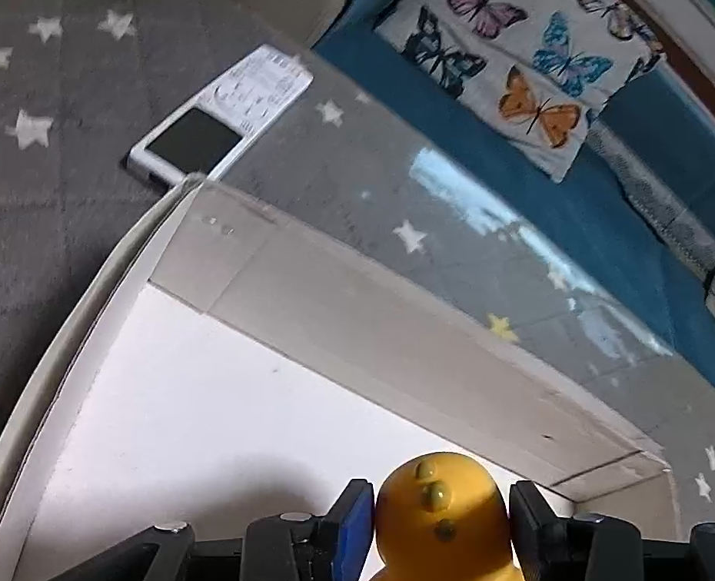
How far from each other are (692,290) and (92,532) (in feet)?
6.037

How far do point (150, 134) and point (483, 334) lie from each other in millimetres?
194

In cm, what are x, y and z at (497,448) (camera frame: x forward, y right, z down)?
(27.6, 7.0, 8.0)

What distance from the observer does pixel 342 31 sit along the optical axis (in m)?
1.149

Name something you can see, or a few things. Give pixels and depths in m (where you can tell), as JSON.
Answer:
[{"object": "yellow rubber duck", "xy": [439, 554], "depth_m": 0.123}, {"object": "blue sofa", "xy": [670, 162], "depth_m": 1.573}, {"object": "white box", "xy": [362, 316], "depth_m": 0.227}, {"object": "butterfly pillow", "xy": [516, 39], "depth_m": 1.279}, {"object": "glass-topped table", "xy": [439, 185]}, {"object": "white remote", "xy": [224, 116], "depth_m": 0.307}]

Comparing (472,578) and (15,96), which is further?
(15,96)

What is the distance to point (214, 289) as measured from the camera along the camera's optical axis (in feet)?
0.742

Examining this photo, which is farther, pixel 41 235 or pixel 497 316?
pixel 497 316

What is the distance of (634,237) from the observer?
4.956 ft

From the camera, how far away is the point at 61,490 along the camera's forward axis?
0.558ft

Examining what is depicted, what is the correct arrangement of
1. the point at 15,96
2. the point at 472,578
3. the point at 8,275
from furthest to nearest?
the point at 15,96 → the point at 8,275 → the point at 472,578

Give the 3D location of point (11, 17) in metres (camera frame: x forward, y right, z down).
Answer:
(0.280, -0.222, -0.175)

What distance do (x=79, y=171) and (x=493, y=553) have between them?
0.810 feet

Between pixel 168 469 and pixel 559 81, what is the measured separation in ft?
4.558

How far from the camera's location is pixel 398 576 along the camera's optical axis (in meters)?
0.129

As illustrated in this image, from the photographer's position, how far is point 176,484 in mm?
194

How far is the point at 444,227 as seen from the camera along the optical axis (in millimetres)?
390

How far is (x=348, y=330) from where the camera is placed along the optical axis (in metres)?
0.234
